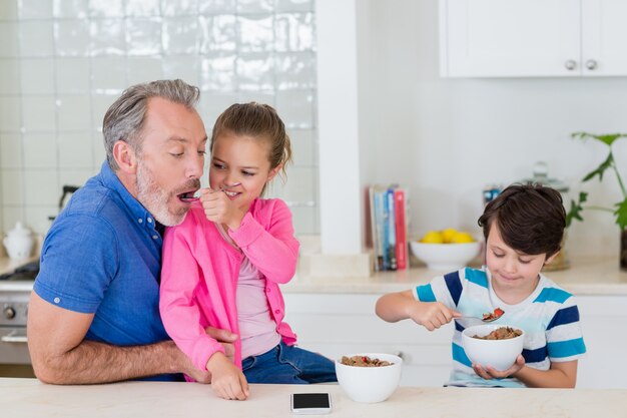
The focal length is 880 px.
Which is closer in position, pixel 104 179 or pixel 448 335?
pixel 104 179

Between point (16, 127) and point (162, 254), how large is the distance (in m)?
2.18

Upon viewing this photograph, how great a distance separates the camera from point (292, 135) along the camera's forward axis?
374 cm

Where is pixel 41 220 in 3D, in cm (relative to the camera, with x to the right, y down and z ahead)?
(-122, 5, 395)

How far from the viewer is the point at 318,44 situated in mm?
3252

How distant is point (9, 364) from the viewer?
354 cm

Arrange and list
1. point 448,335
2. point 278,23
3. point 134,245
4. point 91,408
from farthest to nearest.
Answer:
point 278,23 > point 448,335 > point 134,245 > point 91,408

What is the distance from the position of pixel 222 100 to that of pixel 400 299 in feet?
6.10

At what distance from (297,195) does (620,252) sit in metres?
1.32

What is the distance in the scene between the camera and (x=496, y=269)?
6.68 feet

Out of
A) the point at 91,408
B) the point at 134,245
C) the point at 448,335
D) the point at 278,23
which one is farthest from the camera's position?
the point at 278,23

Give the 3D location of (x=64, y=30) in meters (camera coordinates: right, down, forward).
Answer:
(-1.08, -0.77, 3.82)

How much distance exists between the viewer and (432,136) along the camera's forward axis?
3.67m

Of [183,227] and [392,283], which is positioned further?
[392,283]

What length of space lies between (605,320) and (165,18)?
214cm

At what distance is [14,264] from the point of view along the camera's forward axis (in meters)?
3.74

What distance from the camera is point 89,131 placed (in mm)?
3863

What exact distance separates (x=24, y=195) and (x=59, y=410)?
2481 millimetres

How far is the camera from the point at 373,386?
1635mm

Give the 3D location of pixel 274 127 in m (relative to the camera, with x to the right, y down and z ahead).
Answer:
(-0.09, -0.19, 2.09)

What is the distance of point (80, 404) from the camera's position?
1.69 meters

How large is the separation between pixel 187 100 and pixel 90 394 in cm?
69

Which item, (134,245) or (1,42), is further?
(1,42)
